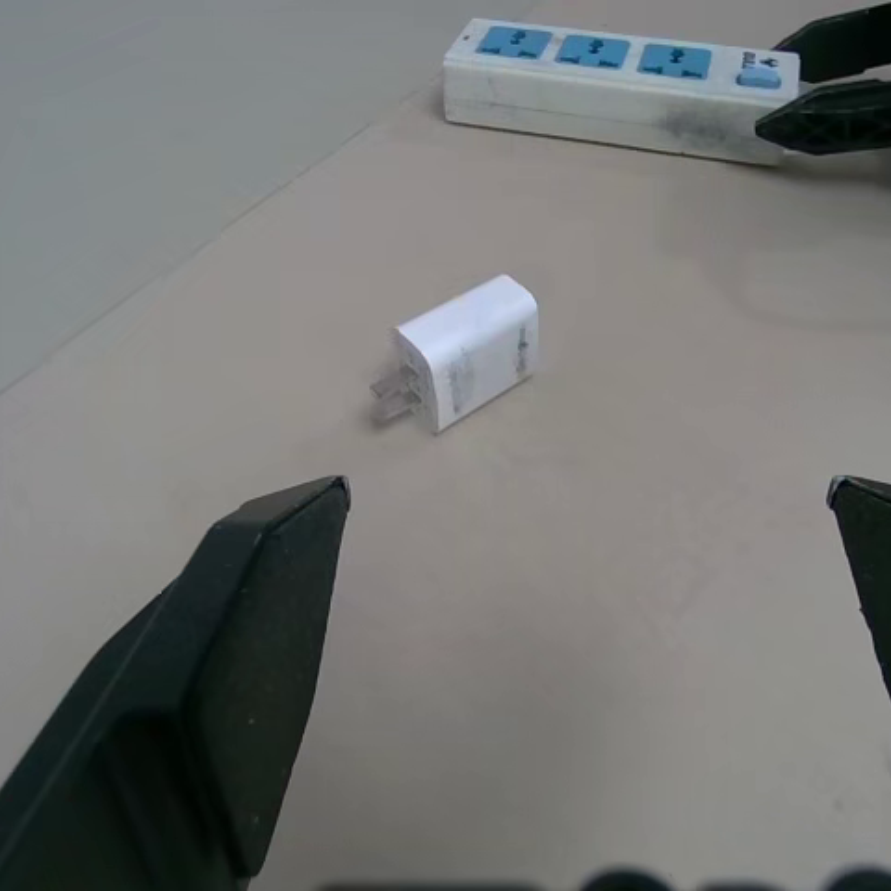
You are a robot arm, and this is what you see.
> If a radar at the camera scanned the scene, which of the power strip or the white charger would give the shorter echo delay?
the white charger
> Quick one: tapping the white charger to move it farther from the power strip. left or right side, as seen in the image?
right
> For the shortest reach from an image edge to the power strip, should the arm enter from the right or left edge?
right
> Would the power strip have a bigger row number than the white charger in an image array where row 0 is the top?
no
